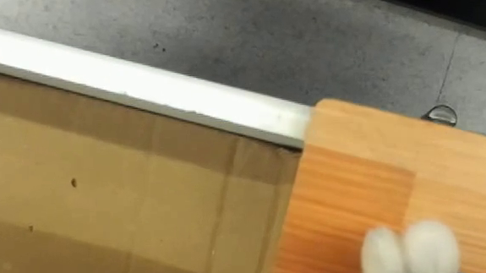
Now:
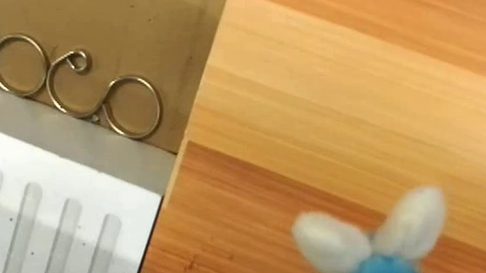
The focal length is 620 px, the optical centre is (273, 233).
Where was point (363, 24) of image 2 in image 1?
out of view
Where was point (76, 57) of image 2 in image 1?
out of view
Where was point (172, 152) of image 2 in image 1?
out of view
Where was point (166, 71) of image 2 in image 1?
out of view
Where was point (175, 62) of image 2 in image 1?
out of view
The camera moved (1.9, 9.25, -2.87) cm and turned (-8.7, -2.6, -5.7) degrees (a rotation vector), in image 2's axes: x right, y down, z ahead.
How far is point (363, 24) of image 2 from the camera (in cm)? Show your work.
In image 1: out of view, so can't triangulate
Estimated depth ≈ 23.0 cm
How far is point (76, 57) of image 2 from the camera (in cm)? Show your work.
In image 1: out of view, so can't triangulate
Estimated depth ≈ 35.6 cm
